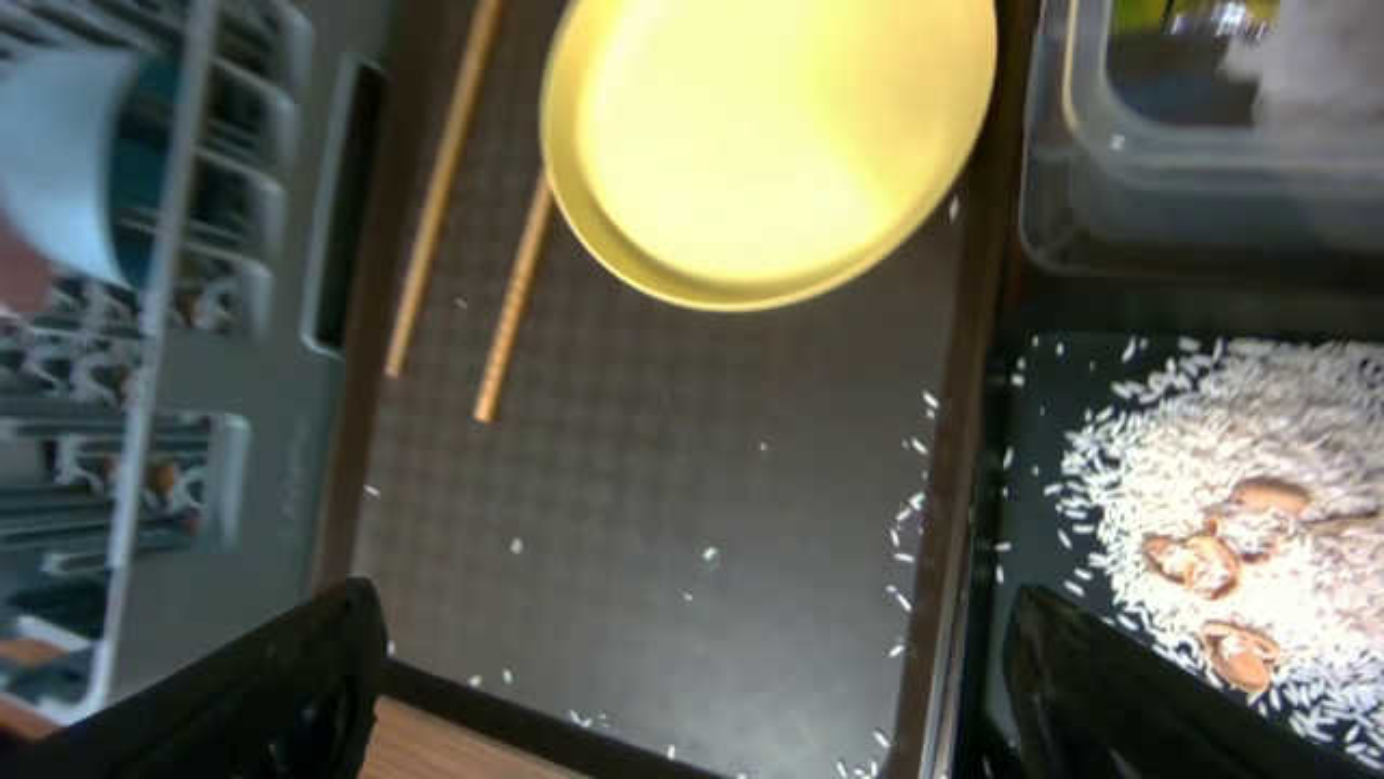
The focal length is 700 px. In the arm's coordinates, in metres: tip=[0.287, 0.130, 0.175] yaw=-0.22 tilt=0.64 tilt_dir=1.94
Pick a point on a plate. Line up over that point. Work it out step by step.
Plate: pixel (762, 128)
Going straight down, the gripper lands at: (872, 519)
Gap right in the picture ≈ -0.042 m
Gap up in the picture ≈ 0.159 m
Picture right, in the arm's axes = (cos(yaw), sin(yaw)) = (cos(-0.22), sin(-0.22)) = (0.976, -0.218)
Picture up, in the arm's axes = (-sin(yaw), cos(yaw)) = (0.218, 0.976)
Move = gap right × picture right + gap up × picture up = -0.042 × (0.976, -0.218) + 0.159 × (0.218, 0.976) = (-0.006, 0.164) m
Target = tip + move = (0.287, 0.130) + (-0.006, 0.164) = (0.281, 0.294) m
Distance to move = √((-0.006)² + 0.164²) = 0.164 m
Lined up already (within 0.02 m)? 0.164 ≥ 0.02, so no
